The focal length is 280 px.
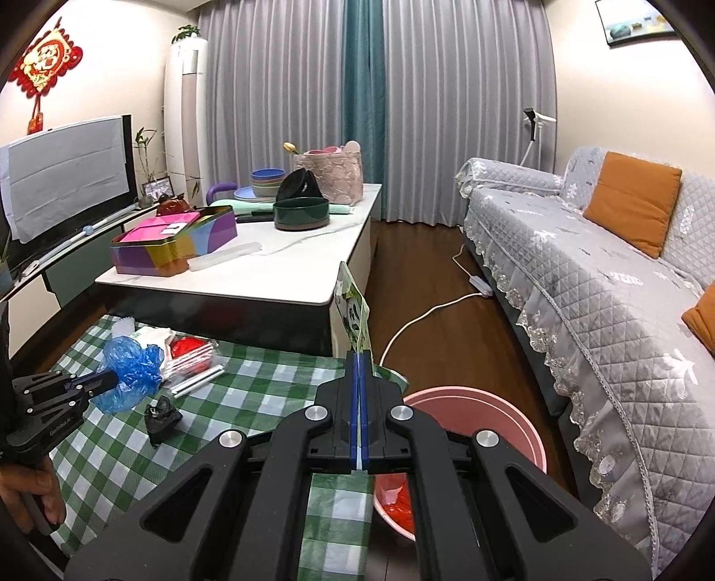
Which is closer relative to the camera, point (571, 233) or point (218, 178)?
point (571, 233)

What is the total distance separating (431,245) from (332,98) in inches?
53.48

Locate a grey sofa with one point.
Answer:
(603,291)

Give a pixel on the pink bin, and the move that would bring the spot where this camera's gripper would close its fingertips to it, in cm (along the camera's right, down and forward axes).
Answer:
(483, 415), offset (19.9, 15.8, 24.4)

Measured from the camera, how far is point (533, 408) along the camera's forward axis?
24.37 inches

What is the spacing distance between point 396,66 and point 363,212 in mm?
1668

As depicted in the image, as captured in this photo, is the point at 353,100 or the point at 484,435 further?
the point at 353,100

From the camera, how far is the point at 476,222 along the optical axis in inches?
51.76

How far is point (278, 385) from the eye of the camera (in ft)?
1.167

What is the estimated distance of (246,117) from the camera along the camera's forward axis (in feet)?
5.971

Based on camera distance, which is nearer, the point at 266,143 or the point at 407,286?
the point at 407,286

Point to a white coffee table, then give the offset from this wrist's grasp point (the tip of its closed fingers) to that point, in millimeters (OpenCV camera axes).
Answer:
[277,267], offset (-135, -80, 320)

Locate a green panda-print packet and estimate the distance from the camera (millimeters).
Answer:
[355, 315], 136 millimeters

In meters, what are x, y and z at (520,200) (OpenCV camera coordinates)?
(0.814, -0.465, 1.140)

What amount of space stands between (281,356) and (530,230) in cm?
81.5

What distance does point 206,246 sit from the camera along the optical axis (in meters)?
0.503

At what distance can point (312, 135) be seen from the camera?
1881mm

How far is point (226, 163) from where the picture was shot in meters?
2.031

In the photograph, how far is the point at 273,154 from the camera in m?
1.983

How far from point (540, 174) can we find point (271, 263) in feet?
5.693

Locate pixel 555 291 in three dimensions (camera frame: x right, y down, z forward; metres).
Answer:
(0.510, -0.005, 0.572)
